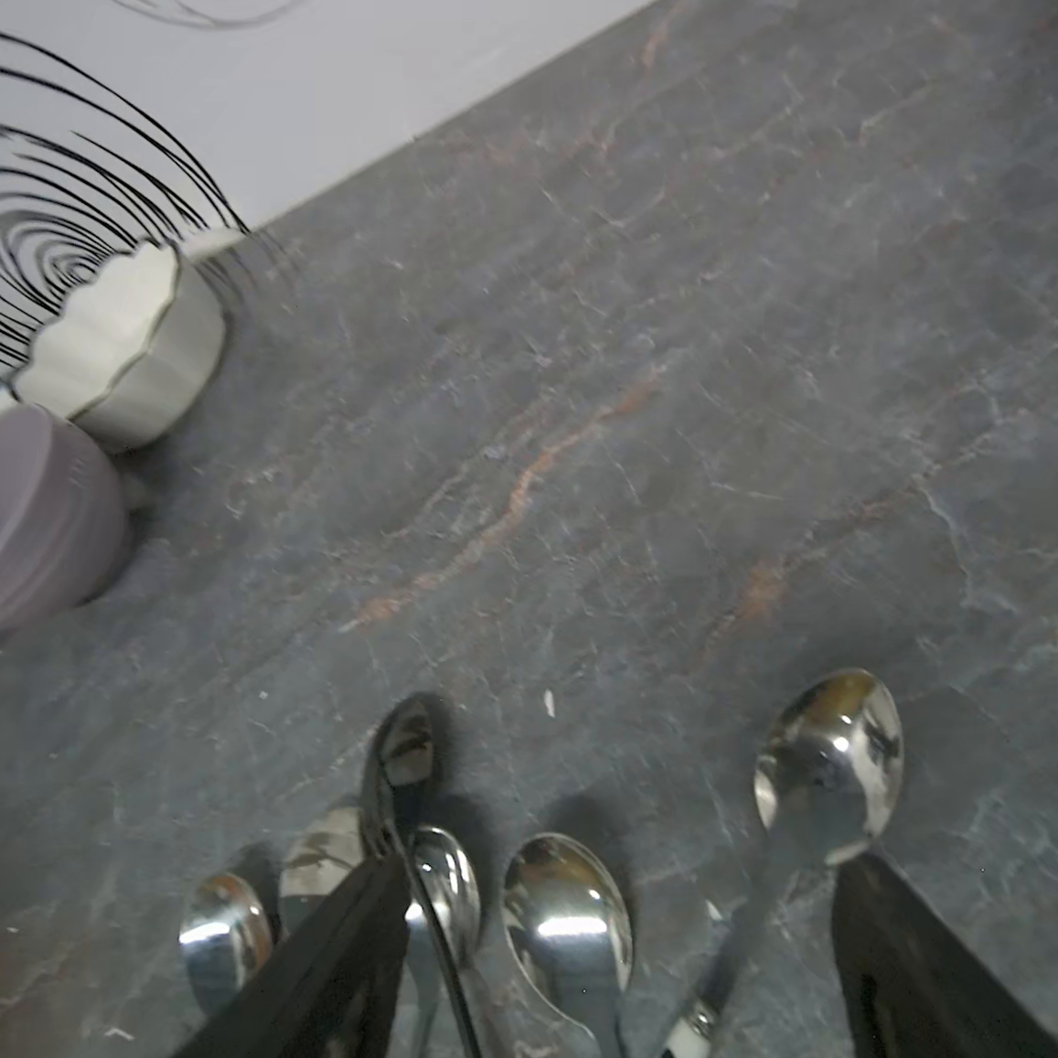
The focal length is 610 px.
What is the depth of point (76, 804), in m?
0.29
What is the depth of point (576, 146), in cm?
35.1
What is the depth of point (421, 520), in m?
0.28
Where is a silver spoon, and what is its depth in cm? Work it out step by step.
Location: (226, 930)
Opposite edges: (182, 954), (271, 926)
Apparent span = √((271 - 182)² + (954 - 926)²) = 93 px
Real span ≈ 3.6 cm
Distance = focal length · real span / apparent span = 610 · 3.6 / 93 = 23.6 cm
